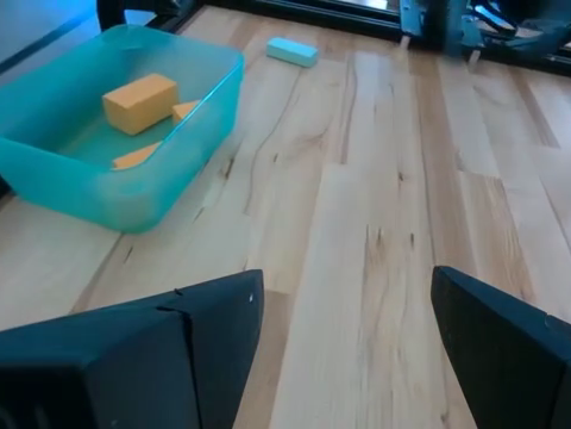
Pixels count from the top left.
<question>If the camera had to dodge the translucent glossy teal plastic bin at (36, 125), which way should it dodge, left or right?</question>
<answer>right</answer>
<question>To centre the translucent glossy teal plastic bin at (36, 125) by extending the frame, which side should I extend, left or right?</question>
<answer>left</answer>
